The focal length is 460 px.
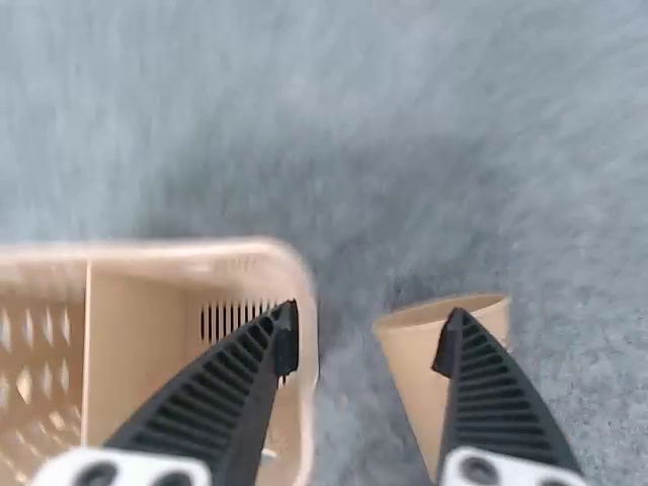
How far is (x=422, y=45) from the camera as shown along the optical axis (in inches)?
12.16

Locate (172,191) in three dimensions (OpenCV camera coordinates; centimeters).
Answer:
(-10.4, -3.3, 29.4)

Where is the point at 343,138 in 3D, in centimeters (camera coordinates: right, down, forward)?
(0.6, -6.9, 30.0)

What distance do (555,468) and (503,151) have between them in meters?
0.255

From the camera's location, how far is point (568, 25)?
312mm

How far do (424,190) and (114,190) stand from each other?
19.9 cm

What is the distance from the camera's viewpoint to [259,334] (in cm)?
11.7

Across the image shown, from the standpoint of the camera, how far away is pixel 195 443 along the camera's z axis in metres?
0.082

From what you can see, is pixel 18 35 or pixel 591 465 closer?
pixel 591 465

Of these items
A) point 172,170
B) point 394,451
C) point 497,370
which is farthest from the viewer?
point 172,170

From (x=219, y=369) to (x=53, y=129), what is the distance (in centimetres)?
27.4

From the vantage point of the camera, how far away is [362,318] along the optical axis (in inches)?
11.20

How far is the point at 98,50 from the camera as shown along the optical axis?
30.6 centimetres

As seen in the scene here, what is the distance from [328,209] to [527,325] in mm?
144

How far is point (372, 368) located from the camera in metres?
0.280

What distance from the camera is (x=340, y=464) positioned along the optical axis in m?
0.272
